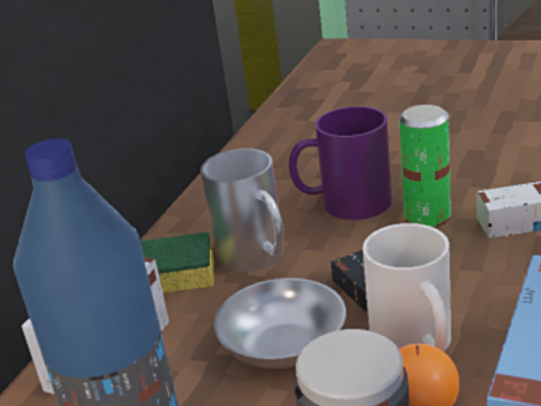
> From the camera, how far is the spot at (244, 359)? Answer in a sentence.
The spot at (244, 359) is at a depth of 815 millimetres.
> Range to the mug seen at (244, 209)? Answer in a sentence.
The camera sees the mug seen at (244, 209) at a depth of 952 millimetres.
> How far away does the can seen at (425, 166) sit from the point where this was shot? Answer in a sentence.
The depth of the can seen at (425, 166) is 977 millimetres.
